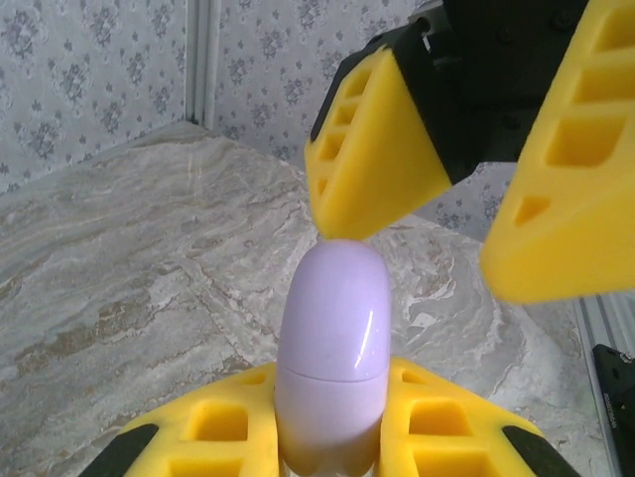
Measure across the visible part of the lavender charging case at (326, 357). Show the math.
True size ≈ 1.7 cm
Opposite edges: (278, 354), (389, 363)
Size in the image = √((389 − 278)² + (363 − 354)²) = 111 px
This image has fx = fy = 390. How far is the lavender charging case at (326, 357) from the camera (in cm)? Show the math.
Depth = focal length × true size ÷ size in the image = 390 × 1.7 ÷ 111 = 6.0 cm
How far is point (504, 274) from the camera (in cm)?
6.2
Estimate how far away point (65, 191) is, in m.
0.485
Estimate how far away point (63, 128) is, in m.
0.522
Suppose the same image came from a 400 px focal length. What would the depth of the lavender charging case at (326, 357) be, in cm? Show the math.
Depth = focal length × true size ÷ size in the image = 400 × 1.7 ÷ 111 = 6.1 cm
